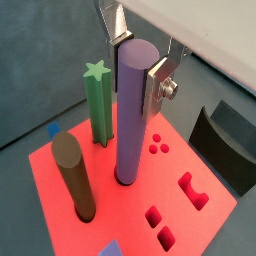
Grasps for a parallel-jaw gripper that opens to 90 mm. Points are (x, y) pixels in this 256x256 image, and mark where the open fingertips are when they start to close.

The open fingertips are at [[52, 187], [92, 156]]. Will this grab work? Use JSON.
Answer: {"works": true}

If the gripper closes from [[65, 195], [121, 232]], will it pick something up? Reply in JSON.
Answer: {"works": false, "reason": "finger_hits_object"}

